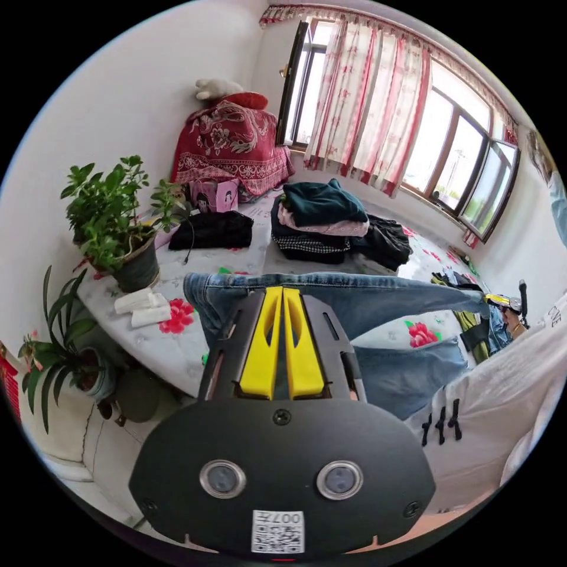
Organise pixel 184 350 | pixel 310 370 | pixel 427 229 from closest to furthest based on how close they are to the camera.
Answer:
pixel 310 370 < pixel 184 350 < pixel 427 229

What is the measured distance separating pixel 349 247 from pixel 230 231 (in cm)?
49.3

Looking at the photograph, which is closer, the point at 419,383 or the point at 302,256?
the point at 419,383

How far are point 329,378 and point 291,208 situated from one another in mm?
541

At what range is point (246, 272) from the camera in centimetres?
59.1

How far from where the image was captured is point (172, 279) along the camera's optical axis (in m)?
0.505

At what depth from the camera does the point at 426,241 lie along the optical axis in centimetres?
130.0

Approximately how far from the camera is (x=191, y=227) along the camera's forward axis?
25.65 inches

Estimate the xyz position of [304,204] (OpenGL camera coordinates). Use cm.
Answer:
(6.0, 27.5, -50.3)

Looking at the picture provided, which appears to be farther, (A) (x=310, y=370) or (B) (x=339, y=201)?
(B) (x=339, y=201)

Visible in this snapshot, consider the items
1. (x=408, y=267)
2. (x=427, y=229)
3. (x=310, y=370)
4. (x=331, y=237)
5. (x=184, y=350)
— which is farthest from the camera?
(x=427, y=229)

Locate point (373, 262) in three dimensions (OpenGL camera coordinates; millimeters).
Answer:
(408, 118, -705)

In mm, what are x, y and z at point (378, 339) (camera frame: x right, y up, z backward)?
(310, -172, -488)

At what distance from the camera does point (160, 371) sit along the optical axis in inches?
12.57

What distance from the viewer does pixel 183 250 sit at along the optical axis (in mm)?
614

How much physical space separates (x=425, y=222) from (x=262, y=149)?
1.877 m

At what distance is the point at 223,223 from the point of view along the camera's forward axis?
2.192 feet

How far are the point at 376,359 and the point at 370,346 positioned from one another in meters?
0.052

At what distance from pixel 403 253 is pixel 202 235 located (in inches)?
34.12

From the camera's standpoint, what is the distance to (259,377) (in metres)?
0.064

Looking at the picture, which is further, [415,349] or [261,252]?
[261,252]

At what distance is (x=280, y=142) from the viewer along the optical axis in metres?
1.043

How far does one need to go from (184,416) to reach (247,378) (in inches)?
1.19
